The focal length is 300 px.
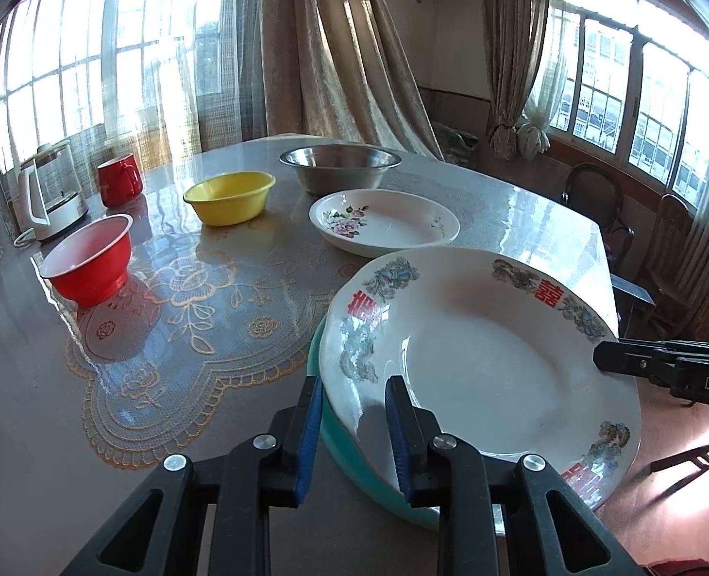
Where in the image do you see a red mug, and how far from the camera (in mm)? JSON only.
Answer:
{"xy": [119, 179], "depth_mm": 375}

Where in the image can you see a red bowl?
(90, 259)

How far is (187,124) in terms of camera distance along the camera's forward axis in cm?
81.4

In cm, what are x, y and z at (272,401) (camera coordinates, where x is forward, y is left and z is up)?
(15.1, 4.5, -6.2)

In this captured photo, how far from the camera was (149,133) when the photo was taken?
2.363 feet

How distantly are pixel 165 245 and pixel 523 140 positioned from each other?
2.133m

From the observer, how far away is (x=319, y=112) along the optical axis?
0.968 meters

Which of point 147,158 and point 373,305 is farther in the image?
point 147,158

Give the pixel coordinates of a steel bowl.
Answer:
(340, 167)

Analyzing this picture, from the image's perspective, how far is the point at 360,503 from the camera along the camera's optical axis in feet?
0.357

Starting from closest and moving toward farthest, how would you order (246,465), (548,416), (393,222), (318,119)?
(246,465), (548,416), (393,222), (318,119)

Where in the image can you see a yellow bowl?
(231, 196)

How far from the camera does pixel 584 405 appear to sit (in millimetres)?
126

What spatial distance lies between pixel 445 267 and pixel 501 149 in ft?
6.589

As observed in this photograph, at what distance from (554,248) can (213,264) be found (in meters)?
0.409

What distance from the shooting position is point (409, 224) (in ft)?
1.075

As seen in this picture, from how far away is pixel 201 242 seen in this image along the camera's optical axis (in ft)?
0.941

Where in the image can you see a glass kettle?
[51,191]

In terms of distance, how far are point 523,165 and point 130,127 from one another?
7.247 feet

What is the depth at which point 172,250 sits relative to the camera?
0.900 ft

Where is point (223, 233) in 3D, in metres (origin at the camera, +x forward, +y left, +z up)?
(0.301, 0.143, 0.061)

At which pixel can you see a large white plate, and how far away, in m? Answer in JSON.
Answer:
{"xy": [481, 370], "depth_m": 0.164}

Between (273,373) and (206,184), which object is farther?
(206,184)
